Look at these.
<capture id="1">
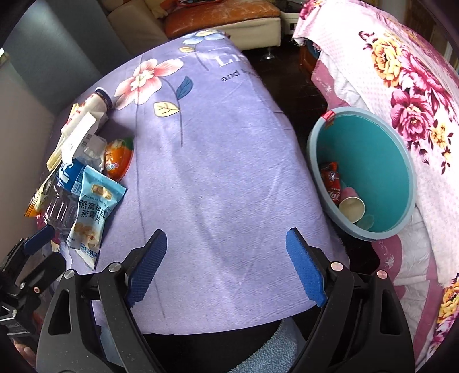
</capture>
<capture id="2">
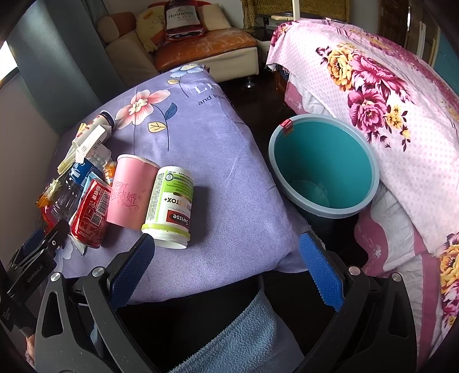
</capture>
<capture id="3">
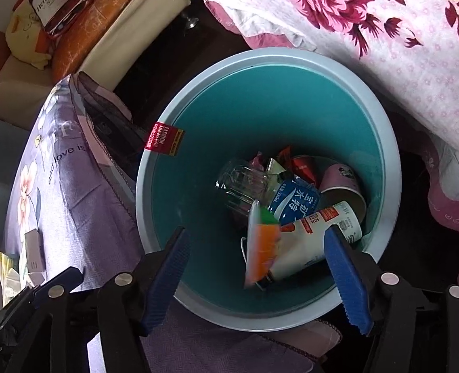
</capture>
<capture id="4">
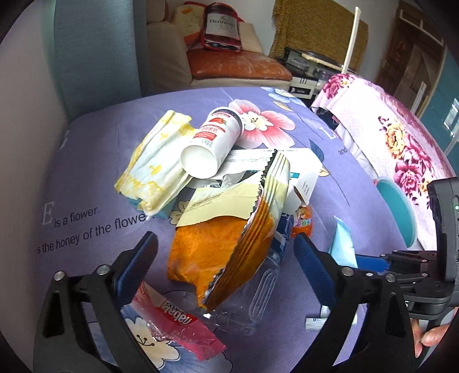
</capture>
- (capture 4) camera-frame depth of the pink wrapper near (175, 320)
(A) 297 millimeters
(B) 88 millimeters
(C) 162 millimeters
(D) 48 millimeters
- (B) 88 millimeters
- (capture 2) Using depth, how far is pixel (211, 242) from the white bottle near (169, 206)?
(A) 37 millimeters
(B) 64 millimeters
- (B) 64 millimeters
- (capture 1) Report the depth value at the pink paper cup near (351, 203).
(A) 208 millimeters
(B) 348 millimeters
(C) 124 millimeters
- (B) 348 millimeters
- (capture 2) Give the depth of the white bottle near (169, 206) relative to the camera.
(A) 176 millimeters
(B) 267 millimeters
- (A) 176 millimeters
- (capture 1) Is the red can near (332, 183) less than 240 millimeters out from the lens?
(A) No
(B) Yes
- (A) No
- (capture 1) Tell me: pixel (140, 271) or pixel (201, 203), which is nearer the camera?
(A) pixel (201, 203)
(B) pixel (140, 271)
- (B) pixel (140, 271)
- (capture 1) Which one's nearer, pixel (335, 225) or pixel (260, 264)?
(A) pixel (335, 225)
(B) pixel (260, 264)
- (B) pixel (260, 264)
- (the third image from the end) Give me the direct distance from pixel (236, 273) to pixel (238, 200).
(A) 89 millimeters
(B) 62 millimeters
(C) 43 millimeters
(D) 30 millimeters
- (A) 89 millimeters
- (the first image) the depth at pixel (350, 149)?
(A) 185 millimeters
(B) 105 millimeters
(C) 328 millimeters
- (C) 328 millimeters
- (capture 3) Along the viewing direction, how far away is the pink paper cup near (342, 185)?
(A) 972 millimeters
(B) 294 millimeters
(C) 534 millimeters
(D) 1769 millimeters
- (B) 294 millimeters
